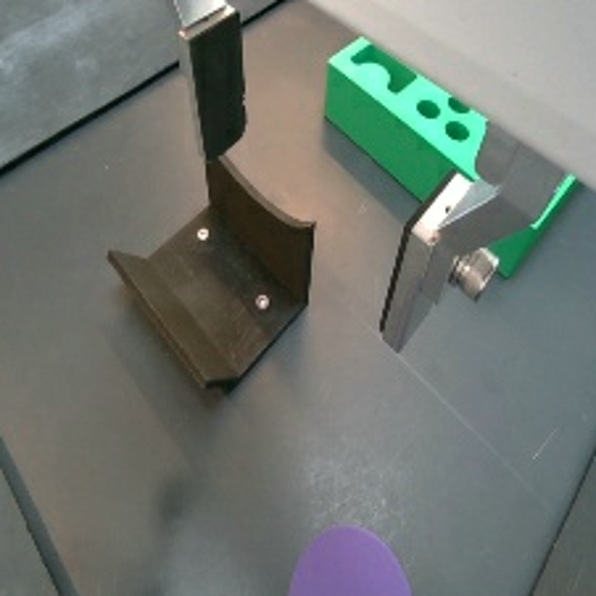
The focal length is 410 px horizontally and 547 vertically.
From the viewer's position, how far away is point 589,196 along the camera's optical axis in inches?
16.42

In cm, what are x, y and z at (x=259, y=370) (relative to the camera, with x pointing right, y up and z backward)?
(-2.9, -4.2, -31.5)

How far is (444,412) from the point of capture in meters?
0.308

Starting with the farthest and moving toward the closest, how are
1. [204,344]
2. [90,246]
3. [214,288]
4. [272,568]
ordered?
[90,246] → [214,288] → [204,344] → [272,568]

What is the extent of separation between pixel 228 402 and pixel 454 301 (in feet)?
0.652

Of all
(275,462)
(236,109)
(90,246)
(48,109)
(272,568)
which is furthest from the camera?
(48,109)

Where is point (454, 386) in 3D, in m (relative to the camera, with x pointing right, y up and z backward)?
(0.120, -0.051, -0.318)

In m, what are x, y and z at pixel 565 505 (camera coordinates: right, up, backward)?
(0.181, -0.105, -0.283)

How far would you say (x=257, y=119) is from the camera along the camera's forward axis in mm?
447

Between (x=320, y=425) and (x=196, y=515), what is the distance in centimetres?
9.6

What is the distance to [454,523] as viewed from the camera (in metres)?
0.273

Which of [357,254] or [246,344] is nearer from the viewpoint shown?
[246,344]

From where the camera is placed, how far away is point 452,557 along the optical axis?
10.40 inches

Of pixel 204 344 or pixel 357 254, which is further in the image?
pixel 357 254

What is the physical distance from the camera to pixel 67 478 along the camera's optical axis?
0.272 m

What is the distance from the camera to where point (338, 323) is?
33.7 cm

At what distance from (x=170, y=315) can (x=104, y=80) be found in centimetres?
26.0

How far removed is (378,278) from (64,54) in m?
0.365

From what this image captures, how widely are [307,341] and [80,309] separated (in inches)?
7.38

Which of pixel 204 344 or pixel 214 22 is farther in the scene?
pixel 204 344

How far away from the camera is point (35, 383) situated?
0.301 meters

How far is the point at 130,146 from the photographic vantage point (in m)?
0.421

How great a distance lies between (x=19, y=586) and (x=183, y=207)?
0.253m
